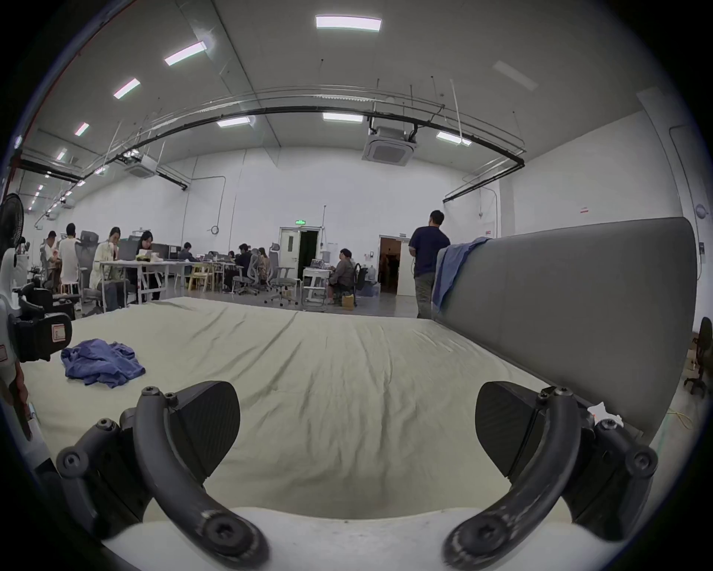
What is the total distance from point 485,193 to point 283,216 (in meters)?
7.82

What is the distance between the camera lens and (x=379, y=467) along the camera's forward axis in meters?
0.26

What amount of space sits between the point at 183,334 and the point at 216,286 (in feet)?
16.90

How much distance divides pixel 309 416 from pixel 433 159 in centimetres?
865.5

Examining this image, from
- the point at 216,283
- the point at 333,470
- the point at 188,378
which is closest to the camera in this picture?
the point at 333,470

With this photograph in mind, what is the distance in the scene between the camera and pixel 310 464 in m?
0.25

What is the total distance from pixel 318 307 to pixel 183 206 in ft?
25.43

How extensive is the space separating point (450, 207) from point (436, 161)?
1882mm

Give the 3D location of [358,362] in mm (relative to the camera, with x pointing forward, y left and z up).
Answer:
(667, -6, -253)

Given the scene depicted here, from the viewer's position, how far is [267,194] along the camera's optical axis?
6765mm

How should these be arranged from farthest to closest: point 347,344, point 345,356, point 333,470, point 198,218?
point 198,218 > point 347,344 > point 345,356 > point 333,470

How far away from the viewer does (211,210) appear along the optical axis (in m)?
6.58

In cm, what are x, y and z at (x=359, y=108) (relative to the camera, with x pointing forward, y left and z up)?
(426.5, -8.6, 464.6)

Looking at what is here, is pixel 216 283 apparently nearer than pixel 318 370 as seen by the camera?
No

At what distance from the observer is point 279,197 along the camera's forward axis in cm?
681.6

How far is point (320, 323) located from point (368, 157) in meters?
4.25

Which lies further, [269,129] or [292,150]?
[292,150]

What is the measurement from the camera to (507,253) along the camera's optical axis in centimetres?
72.5

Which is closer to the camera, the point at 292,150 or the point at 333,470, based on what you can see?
the point at 333,470

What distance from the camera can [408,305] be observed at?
555.9 cm

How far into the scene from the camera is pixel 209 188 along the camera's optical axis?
6478 millimetres

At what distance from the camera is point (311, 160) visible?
6790mm

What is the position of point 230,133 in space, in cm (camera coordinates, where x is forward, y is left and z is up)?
(524.5, 441.9, 531.7)
